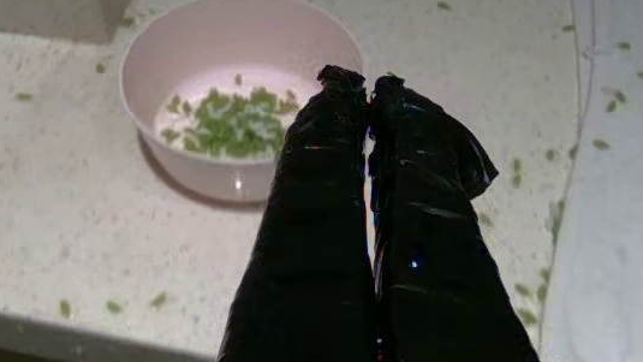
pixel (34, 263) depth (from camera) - 14.0 in
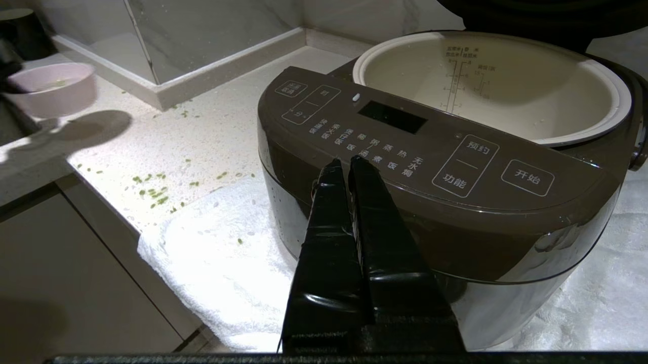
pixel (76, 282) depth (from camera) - 25.6 in
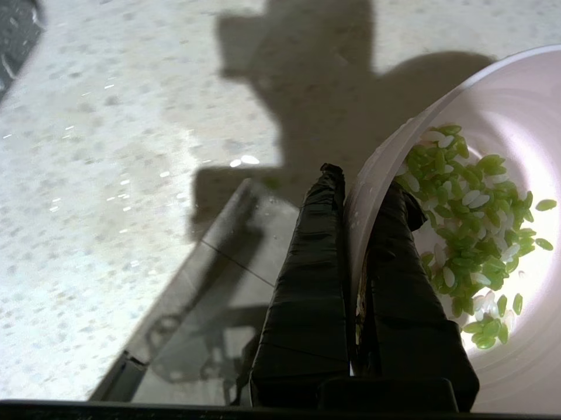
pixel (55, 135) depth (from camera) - 7.3 in
